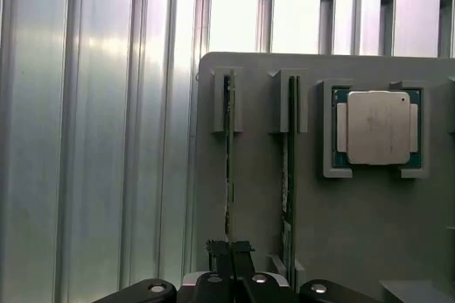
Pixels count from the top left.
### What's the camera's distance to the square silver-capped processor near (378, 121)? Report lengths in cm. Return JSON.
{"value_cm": 20.0}

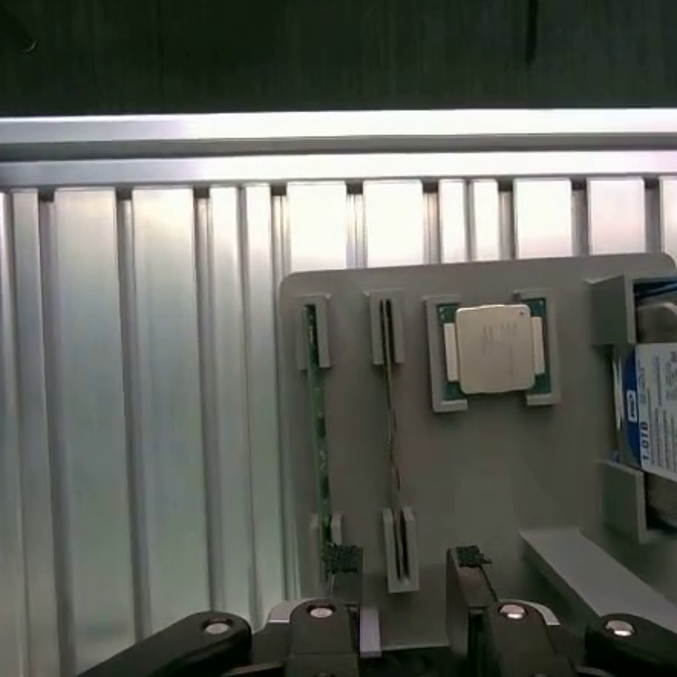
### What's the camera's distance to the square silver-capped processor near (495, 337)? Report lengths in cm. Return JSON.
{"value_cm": 29.8}

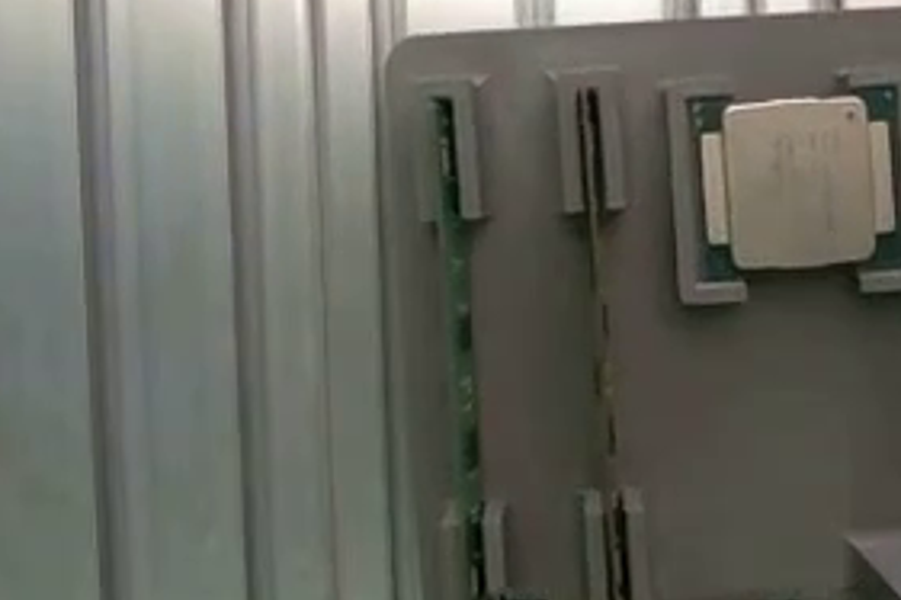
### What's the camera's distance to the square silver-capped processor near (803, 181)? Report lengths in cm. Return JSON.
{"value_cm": 32.5}

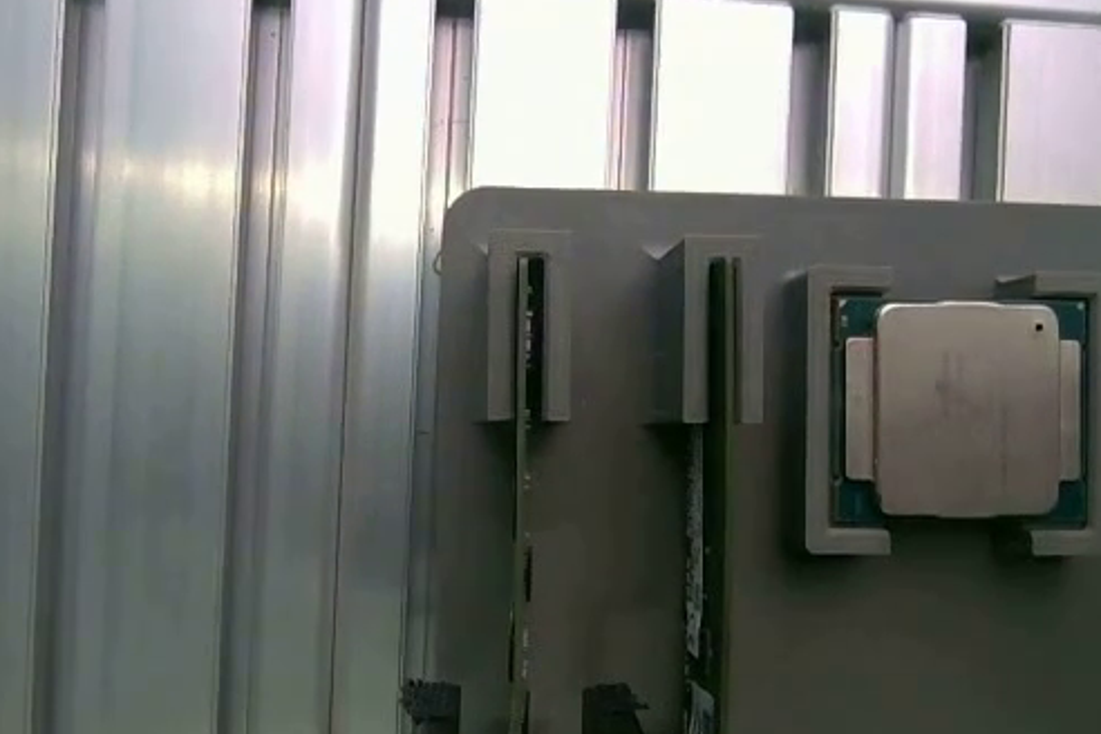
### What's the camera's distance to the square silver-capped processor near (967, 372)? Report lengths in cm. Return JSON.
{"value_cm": 17.4}

